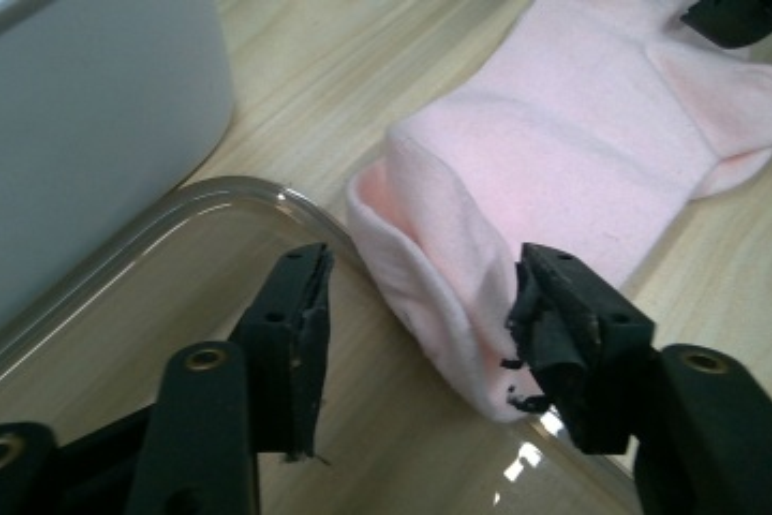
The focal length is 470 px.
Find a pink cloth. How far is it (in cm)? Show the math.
Location: (612, 121)
Edge pixels: (471, 83), (644, 255)
Size in pixels = √((644 - 471)² + (255 - 83)²) = 244 px
Actual size ≈ 8.0 cm
Depth = focal length × actual size / size in pixels = 470 × 8.0 / 244 = 15.4 cm
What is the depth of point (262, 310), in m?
0.073
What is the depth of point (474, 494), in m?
0.121
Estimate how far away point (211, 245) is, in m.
0.140
